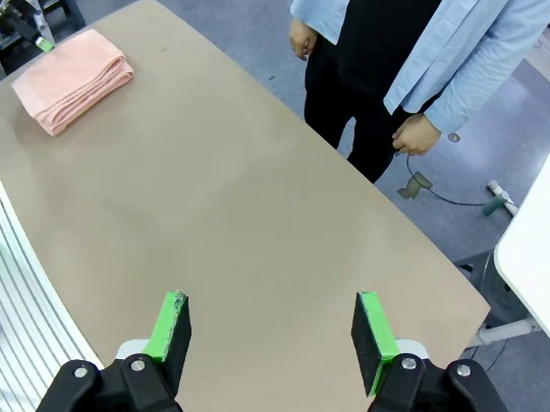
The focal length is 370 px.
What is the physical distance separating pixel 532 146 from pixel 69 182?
8.179 feet

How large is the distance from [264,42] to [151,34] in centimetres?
138.2

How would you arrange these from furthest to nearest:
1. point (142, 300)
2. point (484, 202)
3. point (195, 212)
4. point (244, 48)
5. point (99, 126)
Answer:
point (244, 48) → point (484, 202) → point (99, 126) → point (195, 212) → point (142, 300)

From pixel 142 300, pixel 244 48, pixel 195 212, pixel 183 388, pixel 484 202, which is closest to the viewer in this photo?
pixel 183 388

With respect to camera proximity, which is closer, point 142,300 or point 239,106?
point 142,300

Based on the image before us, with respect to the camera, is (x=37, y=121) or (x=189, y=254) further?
(x=37, y=121)

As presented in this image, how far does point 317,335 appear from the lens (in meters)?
0.58

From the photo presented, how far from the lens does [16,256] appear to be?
72.3 cm

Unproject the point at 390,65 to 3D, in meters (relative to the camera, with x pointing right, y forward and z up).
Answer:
(0.237, 0.690, 0.284)

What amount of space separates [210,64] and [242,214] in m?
0.39

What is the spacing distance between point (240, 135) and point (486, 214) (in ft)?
5.12

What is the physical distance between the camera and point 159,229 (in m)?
0.64

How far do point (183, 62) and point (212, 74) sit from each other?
0.08 metres

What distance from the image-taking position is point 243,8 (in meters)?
2.21

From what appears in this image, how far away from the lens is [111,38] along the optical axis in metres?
0.83

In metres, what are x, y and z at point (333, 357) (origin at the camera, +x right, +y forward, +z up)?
(0.098, 0.572, -0.251)

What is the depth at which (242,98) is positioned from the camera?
30.54 inches

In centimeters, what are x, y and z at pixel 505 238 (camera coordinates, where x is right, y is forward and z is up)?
(51.7, 71.3, -7.3)

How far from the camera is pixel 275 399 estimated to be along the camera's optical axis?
535 millimetres

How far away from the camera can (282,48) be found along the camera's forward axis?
2080mm

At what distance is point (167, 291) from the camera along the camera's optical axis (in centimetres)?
59.3

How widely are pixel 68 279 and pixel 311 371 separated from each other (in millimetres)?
449

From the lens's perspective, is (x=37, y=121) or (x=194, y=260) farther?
(x=37, y=121)
